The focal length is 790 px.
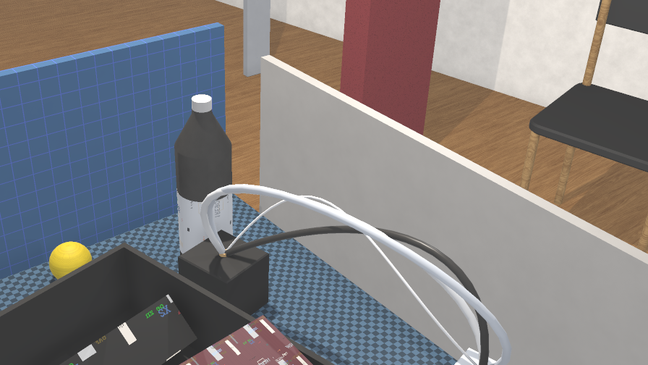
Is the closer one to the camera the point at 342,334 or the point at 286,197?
the point at 286,197

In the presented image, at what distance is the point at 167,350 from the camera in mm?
1077

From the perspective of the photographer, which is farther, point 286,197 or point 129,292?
point 129,292

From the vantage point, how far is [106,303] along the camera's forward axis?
118.6cm

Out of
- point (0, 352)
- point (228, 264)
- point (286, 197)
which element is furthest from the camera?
point (228, 264)

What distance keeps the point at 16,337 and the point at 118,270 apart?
177mm

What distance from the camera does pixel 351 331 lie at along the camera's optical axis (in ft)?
3.992

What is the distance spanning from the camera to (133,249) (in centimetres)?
116.8

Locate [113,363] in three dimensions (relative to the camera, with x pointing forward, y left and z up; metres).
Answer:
(1.026, 0.274, -0.236)

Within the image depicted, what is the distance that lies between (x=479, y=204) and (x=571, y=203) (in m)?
1.792

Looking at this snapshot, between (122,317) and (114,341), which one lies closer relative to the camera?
(114,341)

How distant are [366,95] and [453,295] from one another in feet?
5.640

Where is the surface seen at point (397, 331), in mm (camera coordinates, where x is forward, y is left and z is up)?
(1222, -114, -231)

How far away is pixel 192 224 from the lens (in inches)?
49.11

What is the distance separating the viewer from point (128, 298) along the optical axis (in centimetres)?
122.2

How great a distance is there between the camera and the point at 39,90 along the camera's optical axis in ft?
4.016

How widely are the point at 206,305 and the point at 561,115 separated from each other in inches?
62.48

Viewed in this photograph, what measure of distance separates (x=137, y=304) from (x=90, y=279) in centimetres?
10.2

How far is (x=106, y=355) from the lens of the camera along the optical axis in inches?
40.35

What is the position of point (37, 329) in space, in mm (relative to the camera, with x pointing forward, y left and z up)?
(1091, 396, -203)

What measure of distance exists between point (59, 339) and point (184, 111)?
0.478m

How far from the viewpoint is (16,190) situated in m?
1.272

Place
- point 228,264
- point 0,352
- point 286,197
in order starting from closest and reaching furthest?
point 286,197 < point 0,352 < point 228,264
